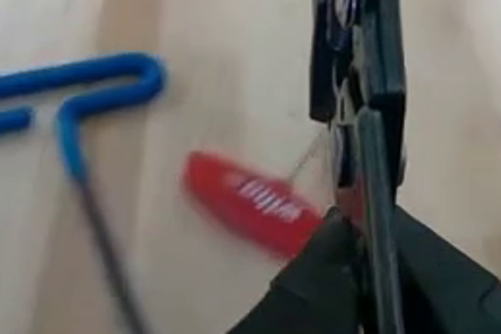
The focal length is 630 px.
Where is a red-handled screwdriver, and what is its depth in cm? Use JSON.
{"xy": [244, 201], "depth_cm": 24.4}
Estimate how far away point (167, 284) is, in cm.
22.9
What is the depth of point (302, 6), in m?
0.349
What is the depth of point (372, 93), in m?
0.081
